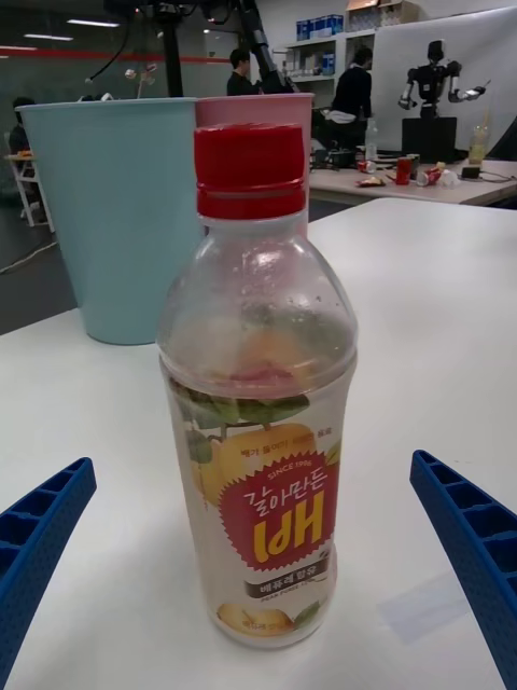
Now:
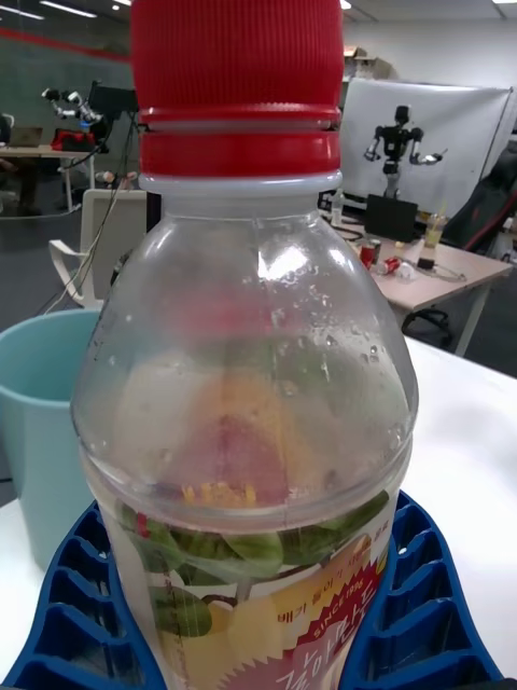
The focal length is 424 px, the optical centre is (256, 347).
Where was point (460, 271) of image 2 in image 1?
[510, 174]
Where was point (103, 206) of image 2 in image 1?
hidden
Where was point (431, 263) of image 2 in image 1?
[477, 171]
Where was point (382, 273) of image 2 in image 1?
[423, 184]
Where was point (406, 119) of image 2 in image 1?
[440, 54]
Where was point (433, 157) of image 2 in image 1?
[475, 91]
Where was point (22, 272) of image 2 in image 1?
hidden
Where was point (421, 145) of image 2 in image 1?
[460, 79]
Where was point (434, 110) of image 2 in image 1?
[471, 40]
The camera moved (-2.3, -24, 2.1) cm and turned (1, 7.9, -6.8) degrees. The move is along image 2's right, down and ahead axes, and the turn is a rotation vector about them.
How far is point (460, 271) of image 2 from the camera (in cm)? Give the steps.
Same point in image 1: (510, 174)
Lens distortion: small
With the camera's turn undone = (510, 174) rotated by (-1, -7.9, 6.8) degrees = (451, 220)
Disparity in y = 220 − 271 = -51 px
Pixels from centre = 220 − 347 = -127 px
Depth = (focal length × move down − pixels from centre × move ahead) ÷ disparity = (424 × (-24) − (-127) × 2.1) ÷ (-51) = (-10176 − (-266.7)) ÷ (-51) = -9909.3 ÷ (-51) = 194.3 cm
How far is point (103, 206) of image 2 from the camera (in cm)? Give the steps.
Same point in image 1: hidden, so can't triangulate
Depth by eye ≈ 174.8 cm
